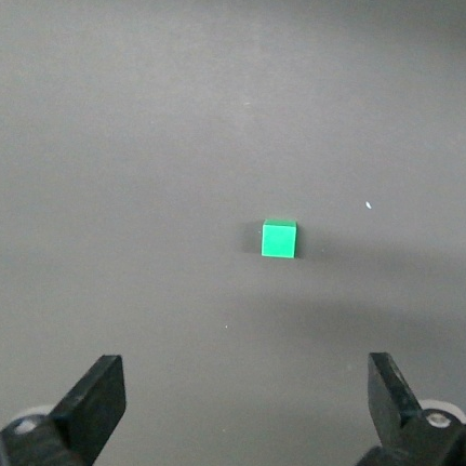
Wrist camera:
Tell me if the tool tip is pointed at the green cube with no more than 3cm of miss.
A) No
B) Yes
B) Yes
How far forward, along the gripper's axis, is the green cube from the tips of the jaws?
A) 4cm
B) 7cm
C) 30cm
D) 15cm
C) 30cm
